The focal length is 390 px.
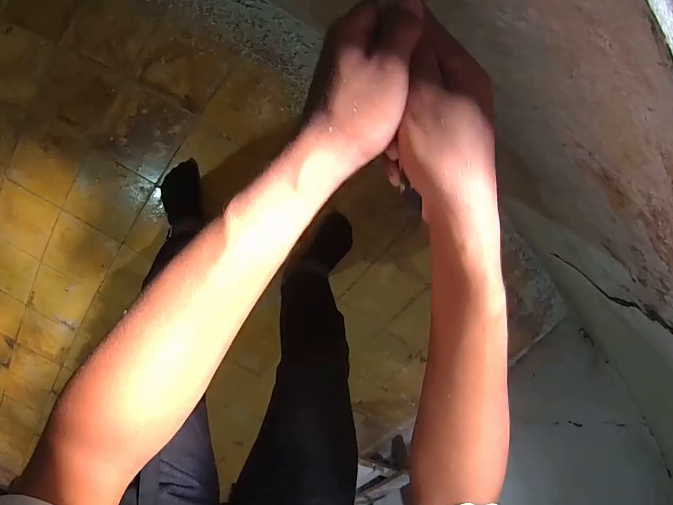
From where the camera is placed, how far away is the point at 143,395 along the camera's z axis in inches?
7.61

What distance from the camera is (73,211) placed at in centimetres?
86.8

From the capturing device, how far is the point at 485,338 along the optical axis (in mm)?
228

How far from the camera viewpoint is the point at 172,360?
0.201 meters

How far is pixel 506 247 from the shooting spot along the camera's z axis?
119.2 centimetres

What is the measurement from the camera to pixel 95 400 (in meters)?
0.184

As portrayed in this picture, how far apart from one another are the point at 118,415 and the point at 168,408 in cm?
3.3

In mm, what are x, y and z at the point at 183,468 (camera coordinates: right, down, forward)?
(-186, 277, 422)

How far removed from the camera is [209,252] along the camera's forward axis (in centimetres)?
20.8

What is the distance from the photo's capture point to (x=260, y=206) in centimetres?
21.2

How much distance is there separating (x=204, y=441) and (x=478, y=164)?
1.683 feet

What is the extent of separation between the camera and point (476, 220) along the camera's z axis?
0.208m

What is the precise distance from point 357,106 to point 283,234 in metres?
0.082

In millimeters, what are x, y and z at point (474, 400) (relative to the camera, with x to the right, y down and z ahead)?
(97, 93, 241)

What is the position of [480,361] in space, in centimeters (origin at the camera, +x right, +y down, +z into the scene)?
(9.4, 6.5, 23.3)
